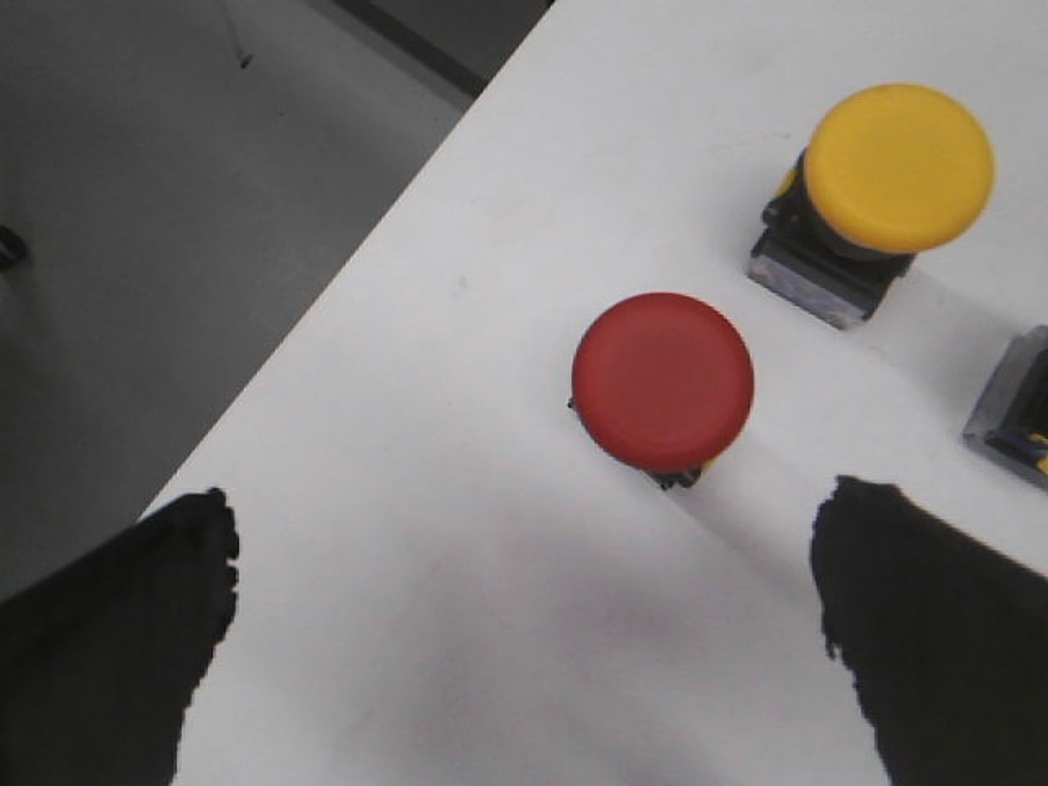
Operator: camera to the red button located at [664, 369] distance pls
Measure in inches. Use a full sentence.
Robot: The red button located at [664, 369] appears at a camera distance of 6.7 in.
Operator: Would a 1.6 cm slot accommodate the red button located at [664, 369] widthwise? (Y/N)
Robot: N
